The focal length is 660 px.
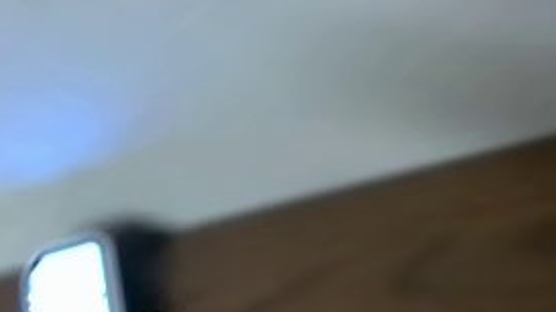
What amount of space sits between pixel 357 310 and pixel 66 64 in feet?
0.917

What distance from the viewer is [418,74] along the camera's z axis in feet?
1.546

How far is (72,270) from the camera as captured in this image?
1.685 ft

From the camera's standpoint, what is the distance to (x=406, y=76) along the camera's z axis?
0.472 meters

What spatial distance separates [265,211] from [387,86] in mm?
165

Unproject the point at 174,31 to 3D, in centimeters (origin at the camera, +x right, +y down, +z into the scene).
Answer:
(-6.7, -7.8, 42.3)

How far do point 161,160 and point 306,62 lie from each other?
0.483 feet

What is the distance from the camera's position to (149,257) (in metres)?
0.599

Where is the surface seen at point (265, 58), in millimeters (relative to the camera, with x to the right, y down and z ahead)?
(-10, -63, 447)

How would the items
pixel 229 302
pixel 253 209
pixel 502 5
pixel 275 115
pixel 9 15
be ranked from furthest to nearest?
pixel 253 209 → pixel 229 302 → pixel 275 115 → pixel 502 5 → pixel 9 15

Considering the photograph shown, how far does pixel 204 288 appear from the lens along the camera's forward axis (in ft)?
1.844

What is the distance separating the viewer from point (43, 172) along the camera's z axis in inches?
20.93

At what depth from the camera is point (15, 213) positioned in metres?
0.578

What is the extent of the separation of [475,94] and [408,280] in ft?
0.454

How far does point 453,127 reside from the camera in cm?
51.8

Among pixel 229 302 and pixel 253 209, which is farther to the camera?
pixel 253 209

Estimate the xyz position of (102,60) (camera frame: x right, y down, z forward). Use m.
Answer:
(-0.117, -0.064, 0.437)

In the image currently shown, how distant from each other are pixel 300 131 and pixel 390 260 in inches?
4.72

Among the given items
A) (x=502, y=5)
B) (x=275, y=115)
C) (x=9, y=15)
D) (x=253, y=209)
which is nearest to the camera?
(x=9, y=15)

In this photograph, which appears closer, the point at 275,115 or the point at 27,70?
the point at 27,70

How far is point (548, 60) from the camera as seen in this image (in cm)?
47.1

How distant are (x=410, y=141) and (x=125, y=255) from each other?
0.856ft

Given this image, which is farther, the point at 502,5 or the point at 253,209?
the point at 253,209
